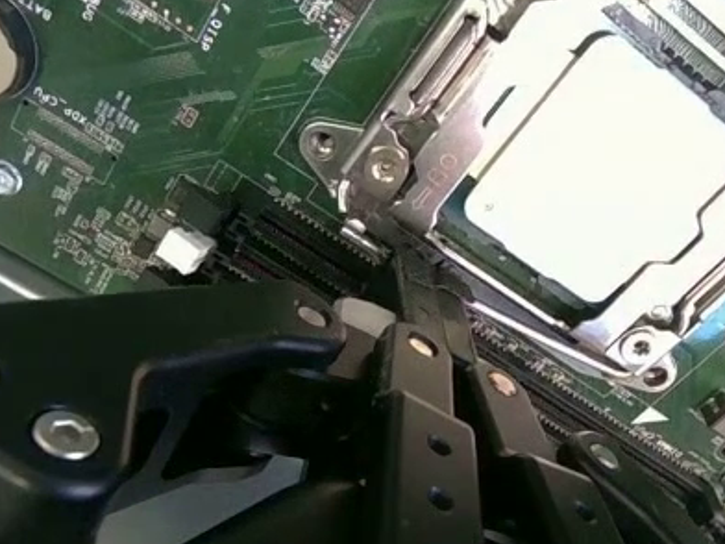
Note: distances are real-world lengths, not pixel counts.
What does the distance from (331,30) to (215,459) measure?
8.3cm

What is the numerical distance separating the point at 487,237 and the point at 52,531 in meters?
0.109

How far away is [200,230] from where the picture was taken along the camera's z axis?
0.468 ft

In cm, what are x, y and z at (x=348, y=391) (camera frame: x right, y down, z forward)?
(-0.2, 1.8, 10.9)

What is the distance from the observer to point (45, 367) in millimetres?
76

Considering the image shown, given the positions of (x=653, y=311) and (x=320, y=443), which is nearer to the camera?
(x=320, y=443)

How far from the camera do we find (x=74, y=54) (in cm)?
14.7

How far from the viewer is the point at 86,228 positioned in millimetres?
164

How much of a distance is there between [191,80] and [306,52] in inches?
0.93

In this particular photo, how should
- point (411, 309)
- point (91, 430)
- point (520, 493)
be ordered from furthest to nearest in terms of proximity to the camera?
point (411, 309) > point (520, 493) > point (91, 430)

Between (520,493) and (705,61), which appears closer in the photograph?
(520,493)

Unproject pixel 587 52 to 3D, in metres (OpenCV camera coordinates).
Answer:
(0.040, -0.038, 0.132)

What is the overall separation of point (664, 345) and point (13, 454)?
0.138 meters

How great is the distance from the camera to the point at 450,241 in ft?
0.513

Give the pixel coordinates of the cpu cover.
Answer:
(415, 173)

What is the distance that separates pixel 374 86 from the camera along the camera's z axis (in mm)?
146

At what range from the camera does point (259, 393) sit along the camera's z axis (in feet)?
0.341

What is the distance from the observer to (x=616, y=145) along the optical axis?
140mm
